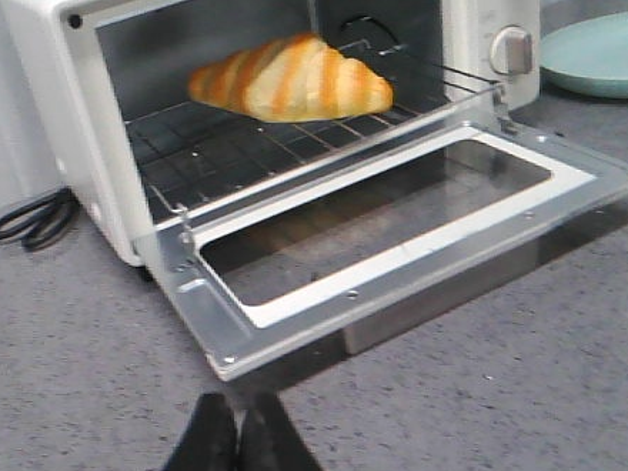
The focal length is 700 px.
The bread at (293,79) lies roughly 15 inches from the fingertips.
